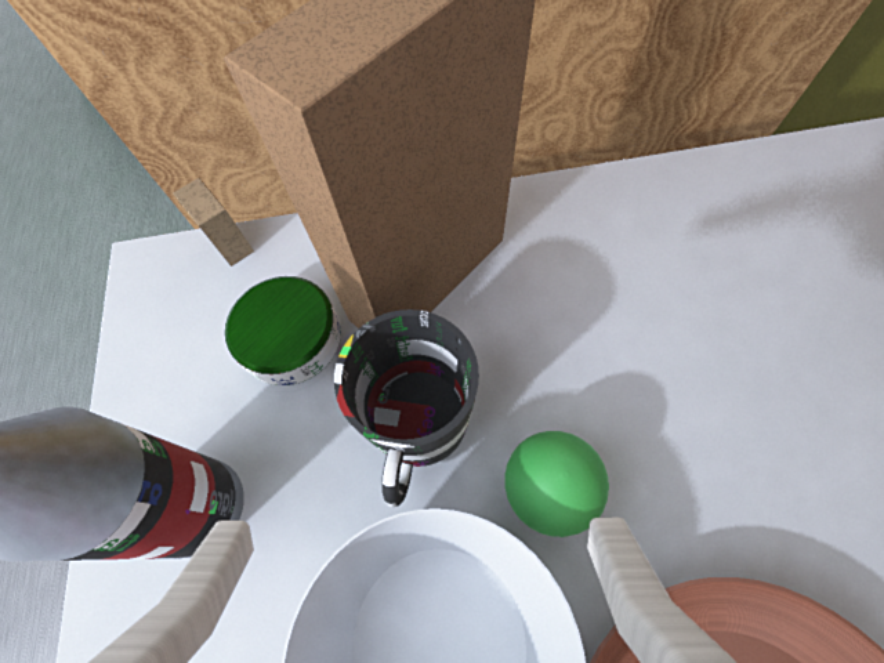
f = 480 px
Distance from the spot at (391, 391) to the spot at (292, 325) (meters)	0.092
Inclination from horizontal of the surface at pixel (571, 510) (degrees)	37
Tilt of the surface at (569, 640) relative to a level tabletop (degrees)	83
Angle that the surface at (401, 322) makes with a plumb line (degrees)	4
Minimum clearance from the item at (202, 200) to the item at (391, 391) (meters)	0.177
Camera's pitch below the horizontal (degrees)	65
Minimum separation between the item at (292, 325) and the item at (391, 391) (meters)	0.046
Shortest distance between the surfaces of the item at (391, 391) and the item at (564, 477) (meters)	0.035
